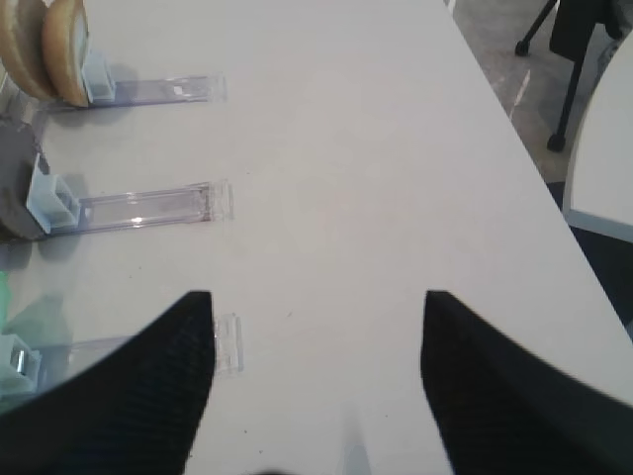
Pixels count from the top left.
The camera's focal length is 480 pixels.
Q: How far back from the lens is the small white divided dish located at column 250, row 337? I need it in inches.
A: No small white divided dish visible
